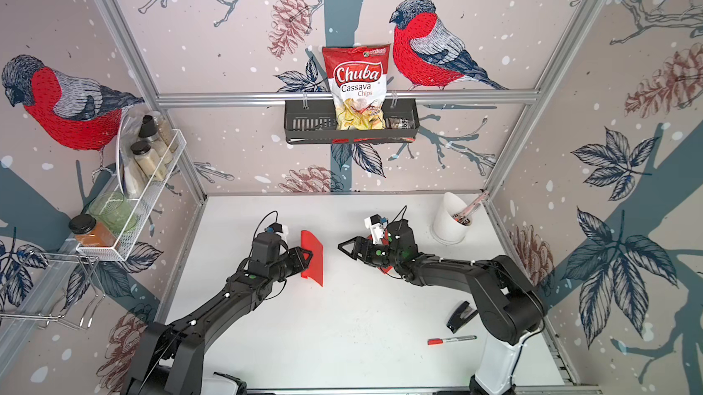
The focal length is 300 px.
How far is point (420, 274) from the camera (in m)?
0.71
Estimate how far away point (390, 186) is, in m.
1.27
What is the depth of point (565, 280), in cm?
88.6
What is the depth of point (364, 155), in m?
1.17
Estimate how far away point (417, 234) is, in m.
1.11
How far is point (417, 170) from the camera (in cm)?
122.2
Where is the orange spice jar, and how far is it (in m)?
(88, 232), 0.605 m
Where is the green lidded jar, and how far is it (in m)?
(111, 206), 0.726 m
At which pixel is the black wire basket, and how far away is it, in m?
(306, 121), 0.956 m
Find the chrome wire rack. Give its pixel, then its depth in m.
(51, 287), 0.571 m
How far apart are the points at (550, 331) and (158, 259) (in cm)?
126.2
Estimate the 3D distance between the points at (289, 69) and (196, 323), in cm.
76.3
